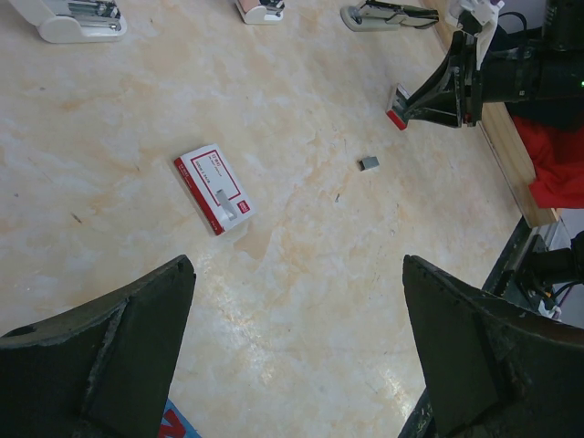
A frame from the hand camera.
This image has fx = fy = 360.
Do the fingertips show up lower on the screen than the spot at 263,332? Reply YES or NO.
NO
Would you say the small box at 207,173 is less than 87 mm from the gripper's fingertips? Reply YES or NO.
NO
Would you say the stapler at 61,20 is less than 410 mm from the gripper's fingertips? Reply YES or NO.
YES
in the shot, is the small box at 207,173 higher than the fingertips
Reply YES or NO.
YES
